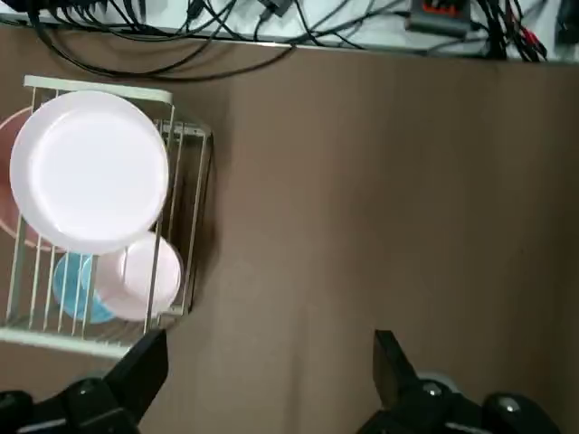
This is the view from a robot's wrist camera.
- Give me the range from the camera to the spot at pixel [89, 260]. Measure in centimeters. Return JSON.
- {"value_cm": 49.3}
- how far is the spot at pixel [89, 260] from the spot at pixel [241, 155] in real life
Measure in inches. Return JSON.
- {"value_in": 10.8}
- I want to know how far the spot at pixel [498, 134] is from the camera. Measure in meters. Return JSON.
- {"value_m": 0.554}
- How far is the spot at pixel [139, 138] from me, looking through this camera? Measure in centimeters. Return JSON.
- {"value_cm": 39.8}
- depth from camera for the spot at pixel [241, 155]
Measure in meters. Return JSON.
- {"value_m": 0.576}
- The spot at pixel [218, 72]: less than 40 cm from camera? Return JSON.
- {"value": false}
